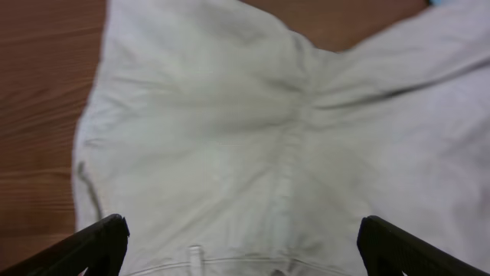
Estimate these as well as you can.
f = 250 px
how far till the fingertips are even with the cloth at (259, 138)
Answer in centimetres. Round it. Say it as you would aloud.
twenty centimetres
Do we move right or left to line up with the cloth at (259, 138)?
right
